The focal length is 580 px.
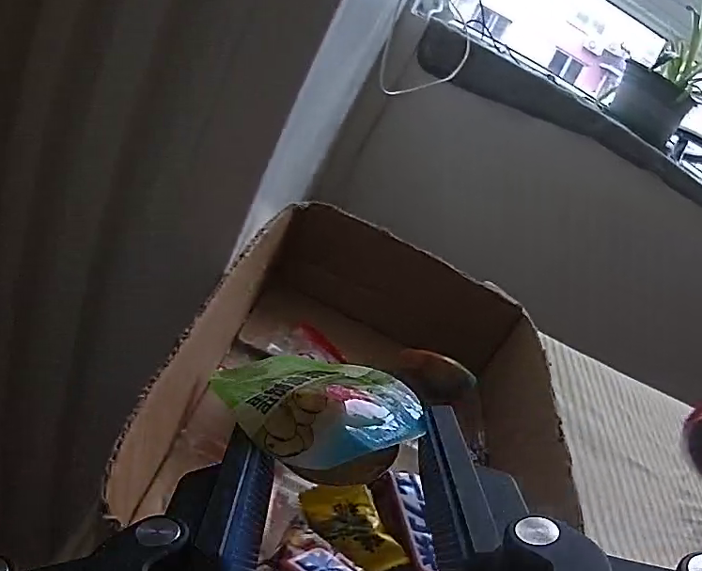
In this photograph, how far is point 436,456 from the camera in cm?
9.9

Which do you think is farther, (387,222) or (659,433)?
(387,222)

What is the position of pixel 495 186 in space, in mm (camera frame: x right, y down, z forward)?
(223, -151, 862)

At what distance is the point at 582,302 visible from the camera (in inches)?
36.16

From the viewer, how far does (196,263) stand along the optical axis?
241 millimetres

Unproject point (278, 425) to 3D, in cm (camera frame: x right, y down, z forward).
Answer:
(-1.4, 2.7, 11.0)

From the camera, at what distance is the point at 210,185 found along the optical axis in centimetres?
22.4

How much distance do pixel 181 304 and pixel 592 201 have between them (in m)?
0.77

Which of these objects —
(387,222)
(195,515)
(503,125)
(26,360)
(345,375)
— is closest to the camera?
(195,515)

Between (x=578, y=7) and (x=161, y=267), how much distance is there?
1566 millimetres

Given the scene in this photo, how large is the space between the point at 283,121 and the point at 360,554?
0.17m

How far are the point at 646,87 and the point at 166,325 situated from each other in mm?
896

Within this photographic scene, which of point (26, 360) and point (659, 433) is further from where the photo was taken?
point (659, 433)

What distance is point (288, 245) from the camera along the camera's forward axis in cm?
36.0

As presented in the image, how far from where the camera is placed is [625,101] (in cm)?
87.8

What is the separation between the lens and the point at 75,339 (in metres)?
0.28

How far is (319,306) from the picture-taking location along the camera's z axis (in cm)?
37.0

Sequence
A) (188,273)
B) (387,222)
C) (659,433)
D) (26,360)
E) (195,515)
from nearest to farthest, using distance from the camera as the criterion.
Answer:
(195,515), (188,273), (26,360), (659,433), (387,222)

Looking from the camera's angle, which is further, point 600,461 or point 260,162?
point 600,461

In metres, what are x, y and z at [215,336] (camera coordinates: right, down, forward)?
(-0.060, 0.023, 0.251)

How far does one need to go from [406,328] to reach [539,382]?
0.10 m

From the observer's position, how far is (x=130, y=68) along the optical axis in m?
0.21

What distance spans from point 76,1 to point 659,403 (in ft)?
1.82
